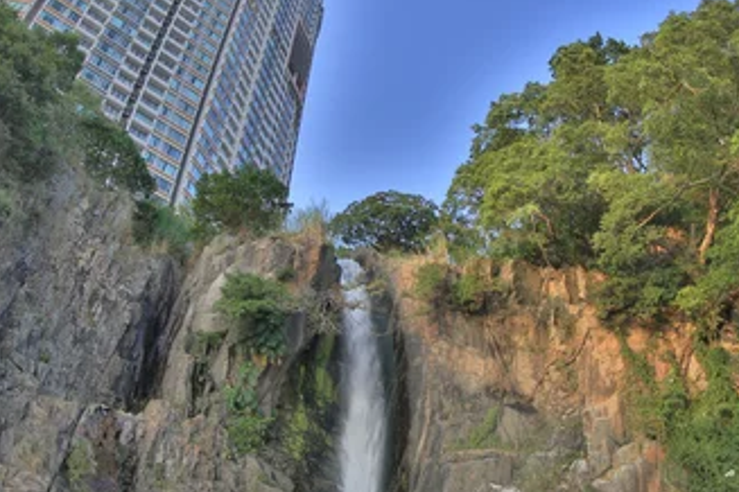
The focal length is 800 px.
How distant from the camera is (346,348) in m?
29.6

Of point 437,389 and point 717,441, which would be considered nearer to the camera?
point 717,441

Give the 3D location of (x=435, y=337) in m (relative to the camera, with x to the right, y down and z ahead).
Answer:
(2.33, 3.22, 28.06)

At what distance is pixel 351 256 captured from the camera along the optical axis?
118 feet

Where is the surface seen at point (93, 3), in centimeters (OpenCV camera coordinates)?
(-2683, -2374, 7992)

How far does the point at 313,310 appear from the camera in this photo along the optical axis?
27106 millimetres

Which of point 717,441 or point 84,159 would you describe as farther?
point 84,159

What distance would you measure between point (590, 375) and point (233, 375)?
37.3 ft

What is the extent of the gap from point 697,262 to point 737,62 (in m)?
6.23

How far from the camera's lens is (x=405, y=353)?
2886 cm

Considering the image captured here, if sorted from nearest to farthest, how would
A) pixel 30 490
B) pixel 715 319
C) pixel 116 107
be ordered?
pixel 30 490, pixel 715 319, pixel 116 107

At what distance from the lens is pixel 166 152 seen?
7910cm

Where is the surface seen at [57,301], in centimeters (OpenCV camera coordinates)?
(-979, 175, 2582)

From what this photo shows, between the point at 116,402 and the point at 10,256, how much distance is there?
555 cm

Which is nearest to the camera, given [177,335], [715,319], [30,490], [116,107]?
[30,490]

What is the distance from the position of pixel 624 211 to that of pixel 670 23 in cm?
680

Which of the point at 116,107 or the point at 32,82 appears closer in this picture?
the point at 32,82

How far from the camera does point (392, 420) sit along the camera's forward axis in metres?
27.8

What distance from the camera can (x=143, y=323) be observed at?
93.3ft

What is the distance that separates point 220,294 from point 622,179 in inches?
531

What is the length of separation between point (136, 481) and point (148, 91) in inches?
2577

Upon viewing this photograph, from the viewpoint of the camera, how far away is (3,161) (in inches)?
1046

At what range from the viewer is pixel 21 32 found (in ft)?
96.9
